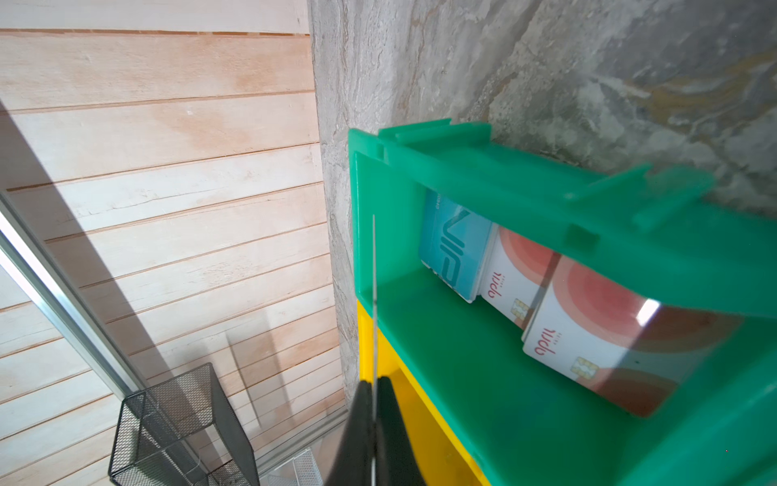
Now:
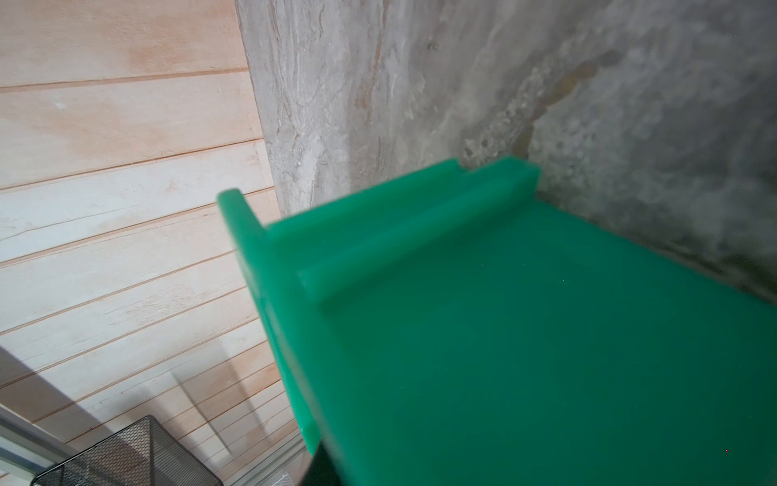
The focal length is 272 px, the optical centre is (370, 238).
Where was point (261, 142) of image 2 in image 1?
[316, 145]
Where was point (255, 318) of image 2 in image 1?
[295, 295]
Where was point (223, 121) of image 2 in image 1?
[291, 128]
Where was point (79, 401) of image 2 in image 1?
[158, 345]
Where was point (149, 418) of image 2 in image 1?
[209, 365]
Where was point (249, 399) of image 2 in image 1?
[281, 373]
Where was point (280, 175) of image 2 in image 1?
[331, 168]
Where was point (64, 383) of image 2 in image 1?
[151, 326]
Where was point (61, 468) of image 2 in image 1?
[143, 395]
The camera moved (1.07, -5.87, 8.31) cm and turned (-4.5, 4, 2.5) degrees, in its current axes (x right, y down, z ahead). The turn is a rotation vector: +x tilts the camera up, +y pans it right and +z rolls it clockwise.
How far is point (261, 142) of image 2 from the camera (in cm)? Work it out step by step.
In image 1: (316, 145)
Lens distortion: small
With the camera's turn undone = (316, 145) rotated by (4.5, -4, -2.5) degrees = (289, 122)
Disparity in x = 289 - 261 = 28 px
Pixels from centre = 289 - 370 = -81 px
Depth = (focal length * move right - pixels from centre * move ahead) / disparity = (272 * 1.07 - (-81) * 8.31) / 28 = (291.04 - (-673.11)) / 28 = 964.15 / 28 = 34.4 cm
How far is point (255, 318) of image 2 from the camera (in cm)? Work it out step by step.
In image 1: (295, 295)
Lens distortion: small
With the camera's turn undone = (295, 295) rotated by (4.5, -4, -2.5) degrees = (277, 278)
Disparity in y = 278 - 318 = -40 px
Pixels from centre = 278 - 238 = 40 px
Depth = (focal length * move down - pixels from centre * move ahead) / disparity = (272 * (-5.87) - 40 * 8.31) / (-40) = (-1596.64 - 332.4) / (-40) = -1929.04 / (-40) = 48.2 cm
